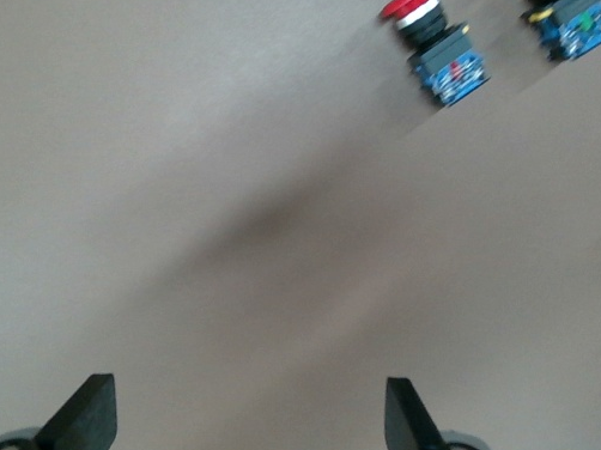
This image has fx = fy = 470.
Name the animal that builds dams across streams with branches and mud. The beaver builds dams across streams with branches and mud.
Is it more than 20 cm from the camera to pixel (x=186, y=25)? yes
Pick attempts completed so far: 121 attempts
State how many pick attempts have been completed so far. So far, 121 attempts have been completed.
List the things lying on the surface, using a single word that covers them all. Parts
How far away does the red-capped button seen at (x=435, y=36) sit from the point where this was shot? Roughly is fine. 30 cm
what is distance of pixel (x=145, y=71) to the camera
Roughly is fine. 32 cm
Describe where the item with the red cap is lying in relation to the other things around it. The item with the red cap lies on a plain pale surface, to the left of another part with a blue end.
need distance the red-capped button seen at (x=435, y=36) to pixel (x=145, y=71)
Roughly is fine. 20 cm
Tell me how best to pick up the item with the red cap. Grip it gently around its black middle section, and avoid pressing on the cap.
